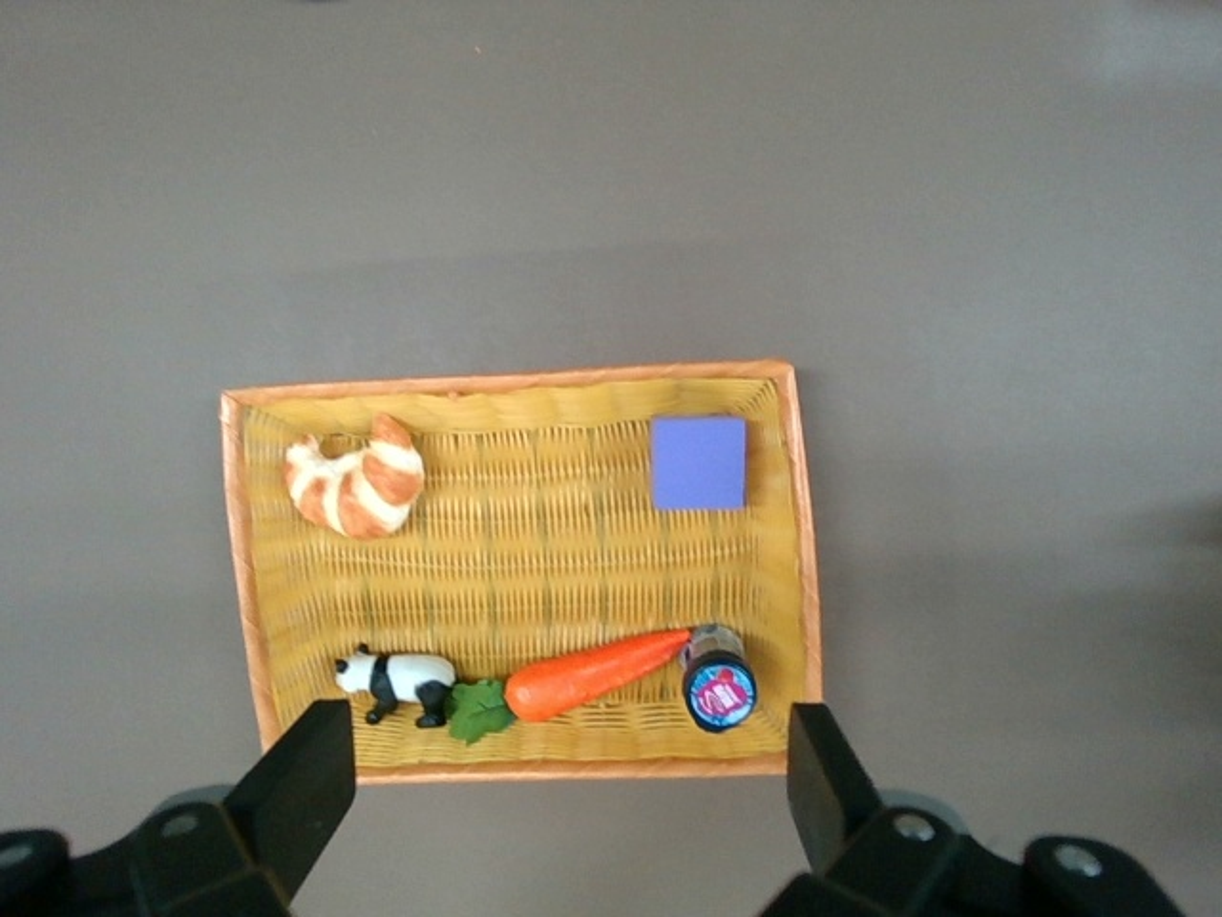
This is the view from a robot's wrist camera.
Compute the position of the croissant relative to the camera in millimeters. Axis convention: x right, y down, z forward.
(-178, 18, 518)

